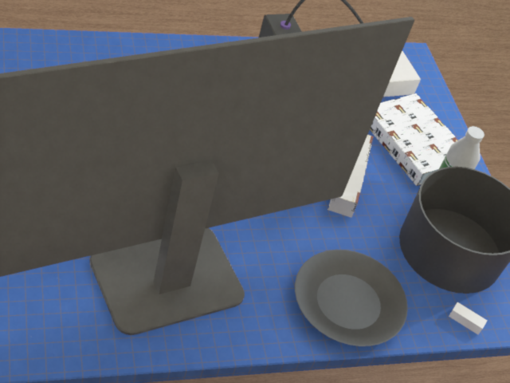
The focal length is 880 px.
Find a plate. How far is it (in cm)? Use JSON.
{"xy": [351, 298], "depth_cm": 147.6}
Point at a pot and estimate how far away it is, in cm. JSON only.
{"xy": [463, 220], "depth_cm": 165.2}
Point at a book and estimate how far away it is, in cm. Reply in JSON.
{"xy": [412, 136], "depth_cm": 173.7}
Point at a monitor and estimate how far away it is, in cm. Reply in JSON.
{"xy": [182, 157], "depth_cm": 120.6}
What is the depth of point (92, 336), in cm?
133.2
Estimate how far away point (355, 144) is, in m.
1.368
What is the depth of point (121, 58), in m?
1.026
